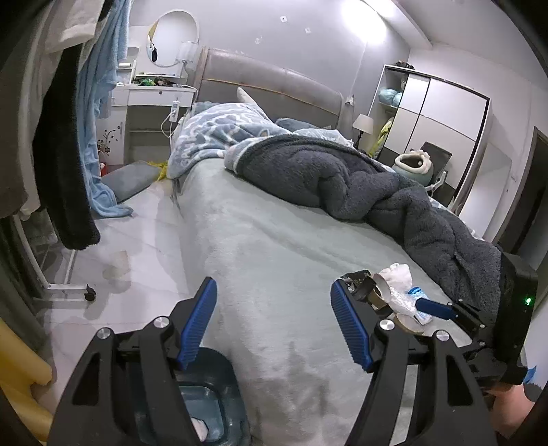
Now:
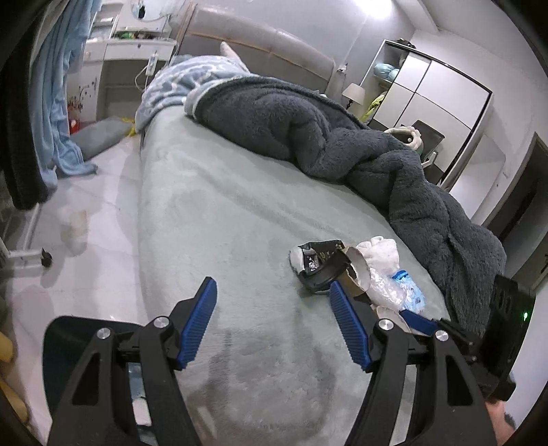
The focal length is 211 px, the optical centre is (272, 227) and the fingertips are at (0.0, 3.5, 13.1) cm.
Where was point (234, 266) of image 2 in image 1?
[299, 295]
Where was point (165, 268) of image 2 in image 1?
[244, 300]
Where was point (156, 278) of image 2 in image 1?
[236, 310]
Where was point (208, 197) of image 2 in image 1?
[268, 246]
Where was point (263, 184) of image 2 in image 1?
[304, 230]
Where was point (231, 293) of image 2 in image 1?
[295, 316]
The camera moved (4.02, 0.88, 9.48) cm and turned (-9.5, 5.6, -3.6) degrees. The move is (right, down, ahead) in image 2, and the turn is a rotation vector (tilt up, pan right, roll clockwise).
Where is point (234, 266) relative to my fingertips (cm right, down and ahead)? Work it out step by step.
In image 1: (299, 295)
Lens distortion: small
With the camera's turn undone = (299, 295) rotated by (9.5, -5.6, 3.6) degrees = (275, 259)
Parallax in x = 275 − 234 = 41 px
Pixels from centre = 275 − 272 = 3 px
Depth = (focal length × move right − pixels from centre × move ahead) ÷ parallax = (211 × 4.02 − 3 × 9.48) ÷ 41 = (848.22 − 28.44) ÷ 41 = 819.78 ÷ 41 = 20.0 cm
Right of the camera = (x − centre x) × depth ÷ focal length = (234 − 272) × 20.0 ÷ 211 = -3.6 cm
Down from the camera = (y − centre y) × depth ÷ focal length = (266 − 227) × 20.0 ÷ 211 = 3.7 cm
From the fingertips = (right, down, depth) − fingertips = (-3.6, 3.7, 20.0) − (0.0, 3.5, 13.1) = (-3.6, 0.2, 6.9) cm
Would the fingertips close on that exact spot? no
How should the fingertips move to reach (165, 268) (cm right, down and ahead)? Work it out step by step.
In image 1: (244, 300)
Lens distortion: too large to triangulate
Depth ≈ 19.7 cm
Right of the camera ≈ -11.1 cm
Down from the camera ≈ 4.3 cm
From the fingertips = (right, down, depth) − fingertips = (-11.1, 4.3, 19.7) − (0.0, 3.5, 13.1) = (-11.1, 0.8, 6.6) cm
Would the fingertips close on that exact spot? no
